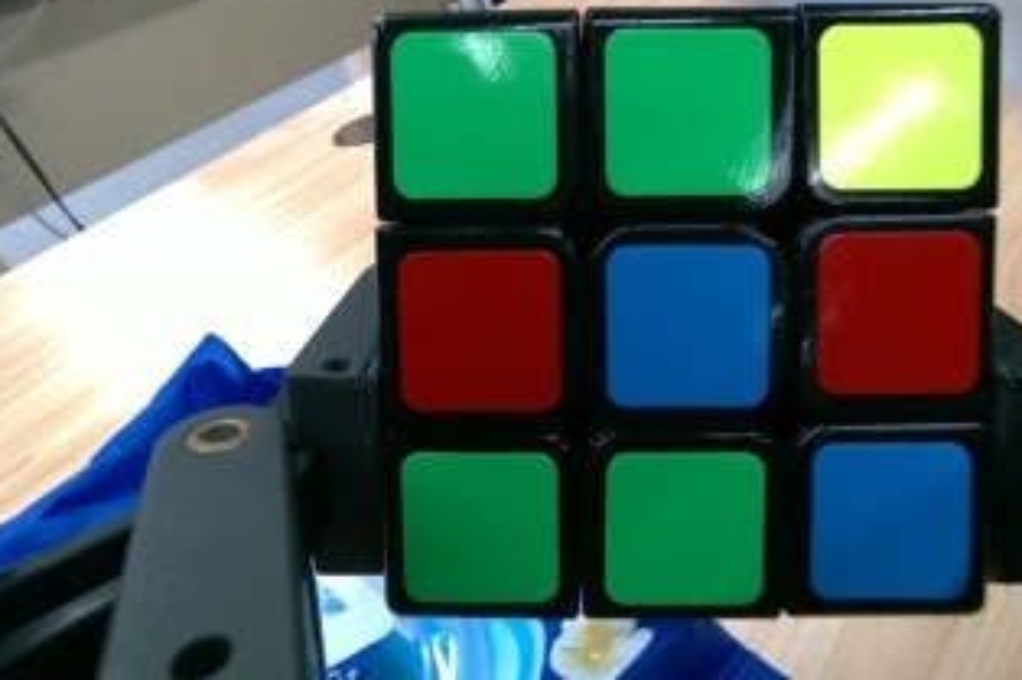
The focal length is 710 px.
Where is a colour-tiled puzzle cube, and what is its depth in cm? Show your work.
Location: (685, 304)
Edges: (381, 314), (989, 308)
Apparent span = sqrt((989 - 381)^2 + (314 - 308)^2) = 608 px
Real span: about 5.8 cm
Distance from the camera = focal length * real span / apparent span = 710 * 5.8 / 608 = 6.8 cm
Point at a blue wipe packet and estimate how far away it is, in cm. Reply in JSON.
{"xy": [112, 470], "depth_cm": 21.2}
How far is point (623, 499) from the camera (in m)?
0.069
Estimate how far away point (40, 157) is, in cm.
132.7
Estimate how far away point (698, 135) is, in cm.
6.6
